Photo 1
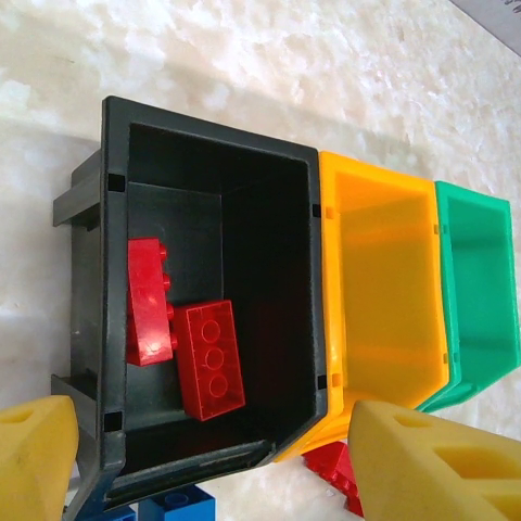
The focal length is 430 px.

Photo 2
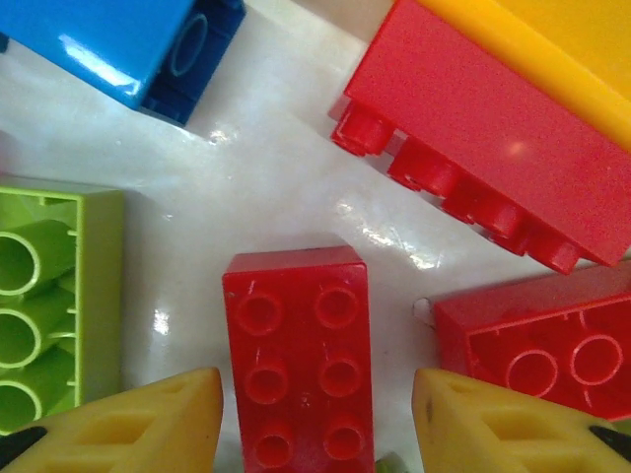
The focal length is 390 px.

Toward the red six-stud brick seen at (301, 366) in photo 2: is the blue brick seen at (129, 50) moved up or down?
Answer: down
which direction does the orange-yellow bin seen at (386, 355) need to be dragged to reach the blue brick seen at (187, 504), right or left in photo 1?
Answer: left
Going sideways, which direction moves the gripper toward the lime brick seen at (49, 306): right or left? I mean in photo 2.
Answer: left
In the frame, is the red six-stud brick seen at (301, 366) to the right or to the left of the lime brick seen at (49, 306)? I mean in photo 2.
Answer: right
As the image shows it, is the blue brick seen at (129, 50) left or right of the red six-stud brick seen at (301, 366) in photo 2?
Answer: left
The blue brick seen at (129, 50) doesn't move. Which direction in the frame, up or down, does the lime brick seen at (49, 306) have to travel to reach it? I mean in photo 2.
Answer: up
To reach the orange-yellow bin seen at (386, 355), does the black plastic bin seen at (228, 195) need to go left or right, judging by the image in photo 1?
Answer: right
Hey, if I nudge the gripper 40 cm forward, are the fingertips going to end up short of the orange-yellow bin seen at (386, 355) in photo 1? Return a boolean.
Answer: false
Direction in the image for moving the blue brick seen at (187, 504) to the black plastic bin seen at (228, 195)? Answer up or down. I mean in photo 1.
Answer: up
